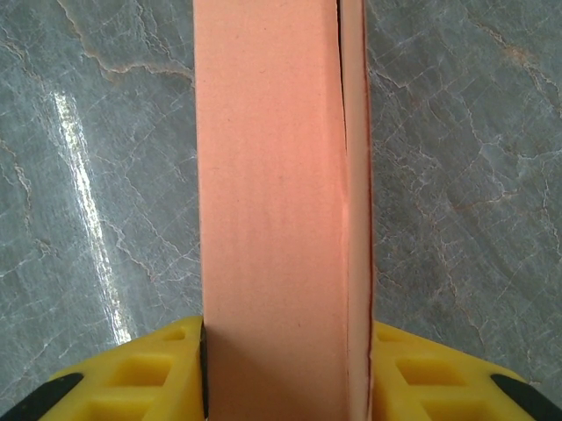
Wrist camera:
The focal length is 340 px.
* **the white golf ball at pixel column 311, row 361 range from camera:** white golf ball not visible
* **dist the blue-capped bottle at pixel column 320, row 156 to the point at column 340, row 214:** not visible
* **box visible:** 1
